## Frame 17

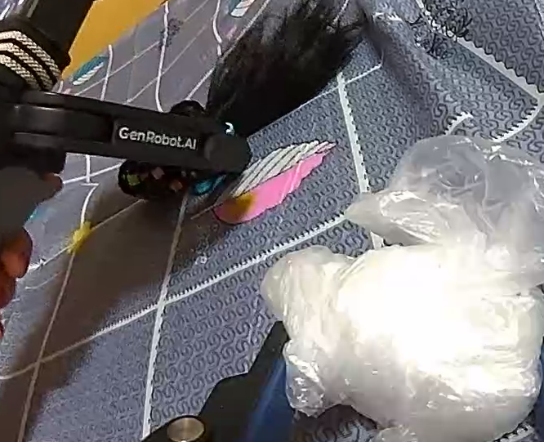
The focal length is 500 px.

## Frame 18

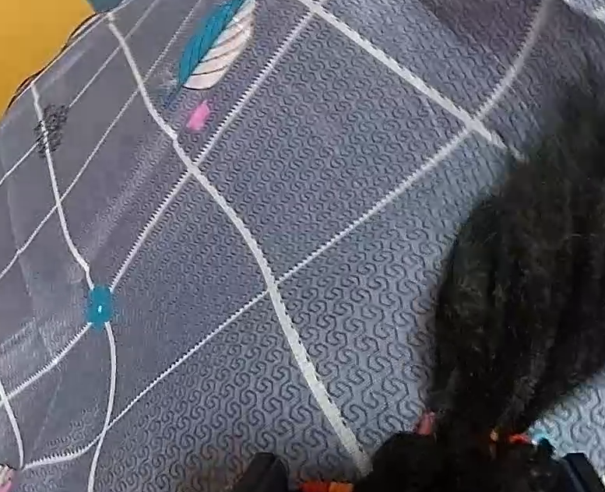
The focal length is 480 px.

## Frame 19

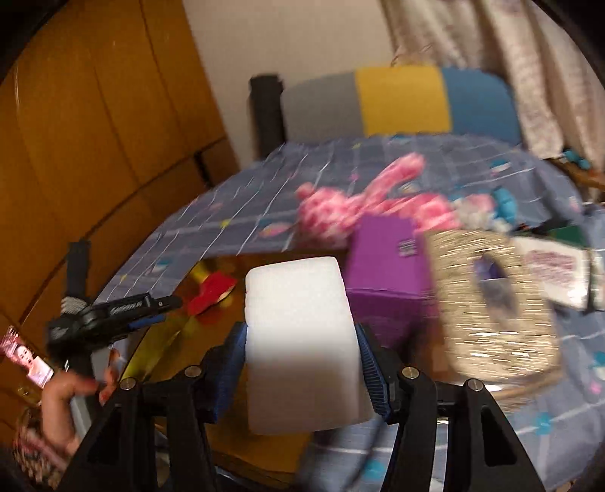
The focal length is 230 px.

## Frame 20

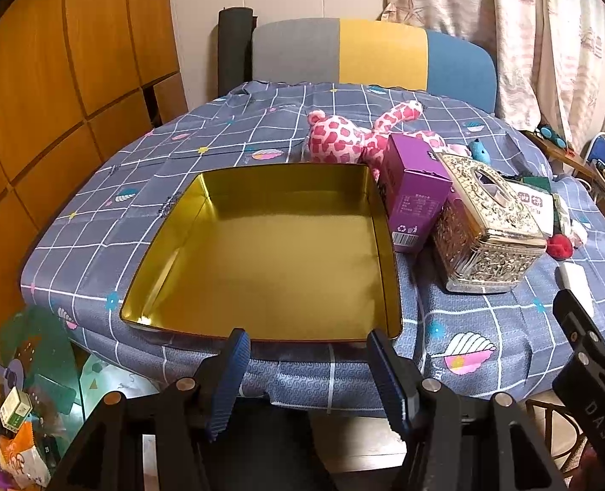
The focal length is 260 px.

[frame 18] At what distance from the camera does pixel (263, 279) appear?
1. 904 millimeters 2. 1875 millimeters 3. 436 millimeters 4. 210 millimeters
4
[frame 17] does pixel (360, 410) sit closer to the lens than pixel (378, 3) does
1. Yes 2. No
1
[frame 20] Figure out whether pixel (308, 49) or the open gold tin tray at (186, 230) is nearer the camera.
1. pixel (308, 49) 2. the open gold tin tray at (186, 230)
2
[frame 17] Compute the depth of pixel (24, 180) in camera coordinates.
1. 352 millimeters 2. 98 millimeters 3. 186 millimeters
3
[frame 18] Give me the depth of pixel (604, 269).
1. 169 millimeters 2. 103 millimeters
2
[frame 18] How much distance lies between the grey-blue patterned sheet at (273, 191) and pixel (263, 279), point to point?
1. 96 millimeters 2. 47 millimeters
2
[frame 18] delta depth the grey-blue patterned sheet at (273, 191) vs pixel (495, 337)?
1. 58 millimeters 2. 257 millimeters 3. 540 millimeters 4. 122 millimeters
4
